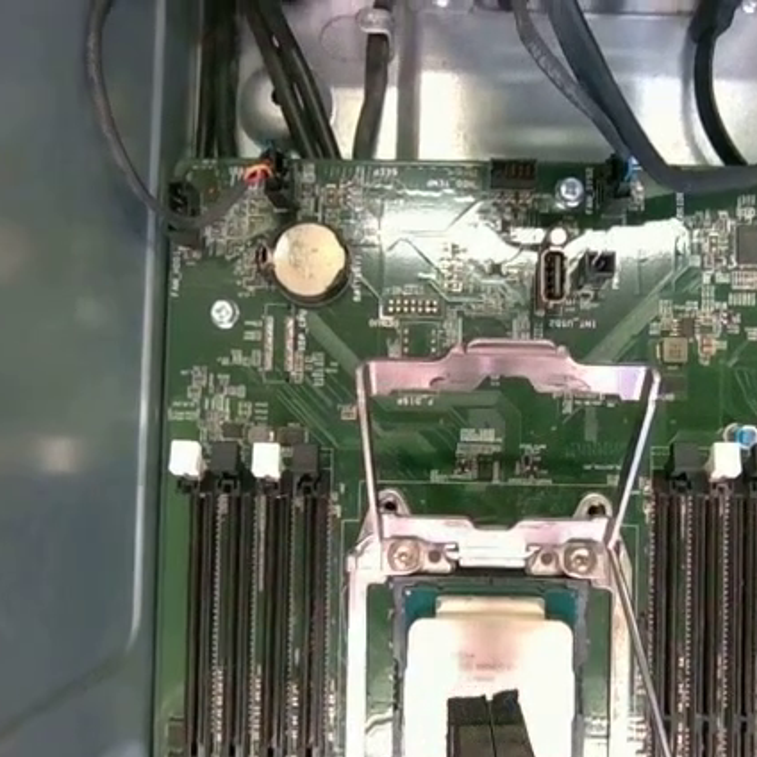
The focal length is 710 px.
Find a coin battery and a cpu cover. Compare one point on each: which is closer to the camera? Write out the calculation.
Coin battery: at (309, 261), depth: about 18.9 cm
Cpu cover: at (511, 370), depth: about 14.1 cm
Comparison: 14.1 < 18.9
Answer: cpu cover
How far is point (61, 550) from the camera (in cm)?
15.0
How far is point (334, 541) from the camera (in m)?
0.191
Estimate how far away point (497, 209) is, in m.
0.196
